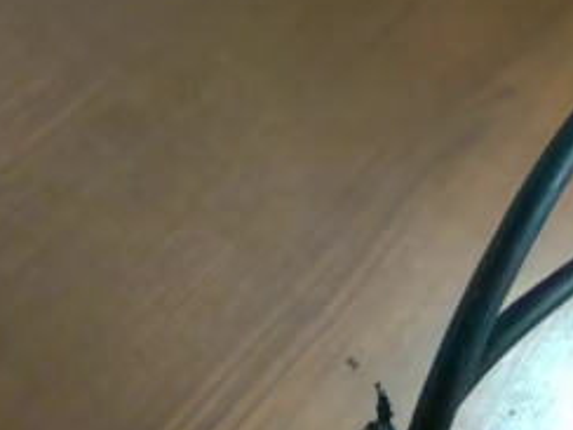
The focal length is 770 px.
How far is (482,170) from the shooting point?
47.4cm

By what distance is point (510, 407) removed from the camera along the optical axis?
41.8 cm

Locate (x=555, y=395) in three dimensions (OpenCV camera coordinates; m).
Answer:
(0.156, 0.106, 0.426)

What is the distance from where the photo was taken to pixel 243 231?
424mm

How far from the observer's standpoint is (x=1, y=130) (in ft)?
1.372

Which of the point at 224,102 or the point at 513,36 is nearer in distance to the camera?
the point at 224,102

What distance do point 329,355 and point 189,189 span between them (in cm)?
11.7

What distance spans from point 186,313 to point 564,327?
22.2cm

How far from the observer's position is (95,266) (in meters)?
0.401

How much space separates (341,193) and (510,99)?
14.7 centimetres

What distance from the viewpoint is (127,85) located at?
0.443m

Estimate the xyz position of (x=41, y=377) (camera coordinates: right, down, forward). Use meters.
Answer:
(-0.110, 0.074, 0.377)

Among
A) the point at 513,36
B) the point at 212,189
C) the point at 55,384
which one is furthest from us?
the point at 513,36

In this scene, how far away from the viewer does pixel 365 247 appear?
43.6cm

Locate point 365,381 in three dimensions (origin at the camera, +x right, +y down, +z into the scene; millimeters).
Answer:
(43, 89, 407)

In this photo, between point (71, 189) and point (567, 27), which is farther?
point (567, 27)

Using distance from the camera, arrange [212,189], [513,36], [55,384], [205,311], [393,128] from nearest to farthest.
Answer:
[55,384] < [205,311] < [212,189] < [393,128] < [513,36]

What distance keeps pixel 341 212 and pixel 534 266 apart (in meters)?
0.125

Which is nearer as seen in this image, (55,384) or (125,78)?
(55,384)

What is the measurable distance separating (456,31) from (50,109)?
0.860 feet

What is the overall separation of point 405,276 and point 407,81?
0.132 m

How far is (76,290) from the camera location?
15.57 inches

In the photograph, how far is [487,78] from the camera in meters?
0.502
